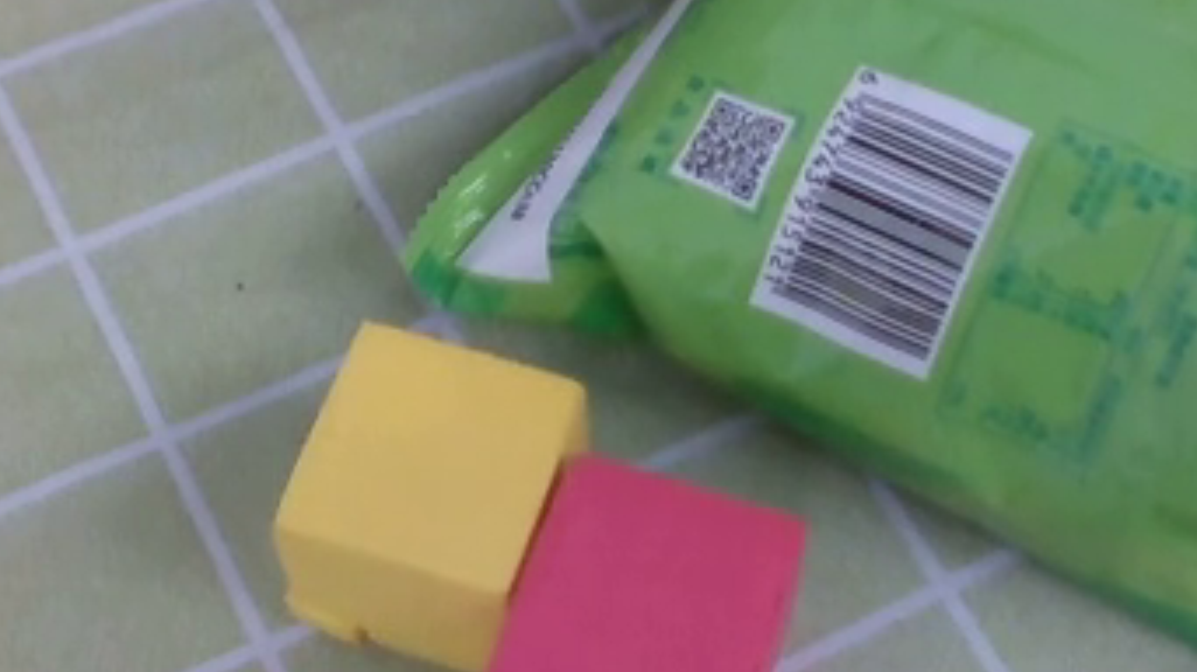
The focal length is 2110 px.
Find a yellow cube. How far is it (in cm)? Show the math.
Pixel: (439, 446)
Opposite edges: (306, 442), (526, 541)
Size in the image = √((526 - 306)² + (541 - 442)²) = 241 px
True size ≈ 3.6 cm
Distance from the camera = focal length × true size / size in the image = 2110 × 3.6 / 241 = 31.5 cm
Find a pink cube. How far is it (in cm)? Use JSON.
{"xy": [649, 614], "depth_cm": 29.5}
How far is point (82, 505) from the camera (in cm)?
34.3
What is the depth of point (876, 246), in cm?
31.1
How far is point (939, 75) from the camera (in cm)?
31.1
